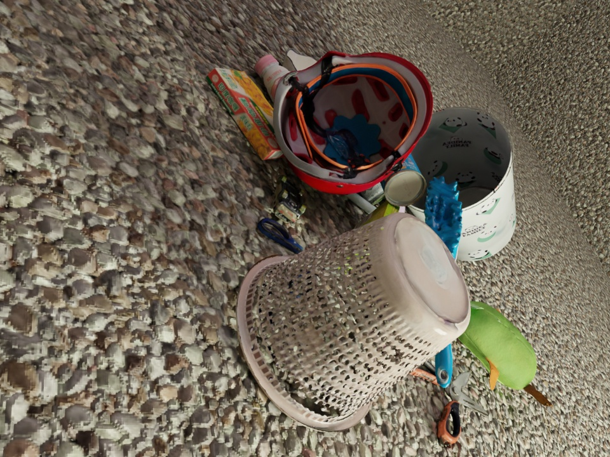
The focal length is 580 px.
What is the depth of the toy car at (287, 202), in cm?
83.5
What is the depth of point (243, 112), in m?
0.893
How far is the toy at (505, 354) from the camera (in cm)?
107.0
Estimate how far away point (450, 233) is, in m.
0.871
